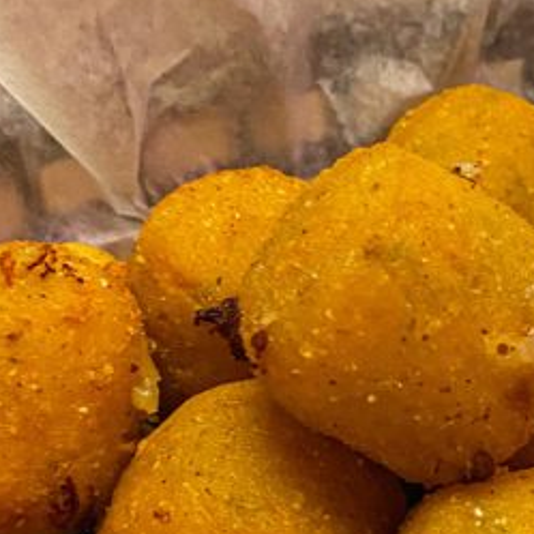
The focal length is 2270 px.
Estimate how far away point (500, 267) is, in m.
0.28
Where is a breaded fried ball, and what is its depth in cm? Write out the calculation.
Pixel: (408, 316)
Edges: (292, 217), (532, 427)
Apparent size = √((532 - 292)² + (427 - 217)²) = 319 px
Real size ≈ 3.9 cm
Distance = focal length × real size / apparent size = 2270 × 3.9 / 319 = 27.8 cm
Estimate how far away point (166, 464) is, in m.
0.29
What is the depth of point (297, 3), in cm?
34.9
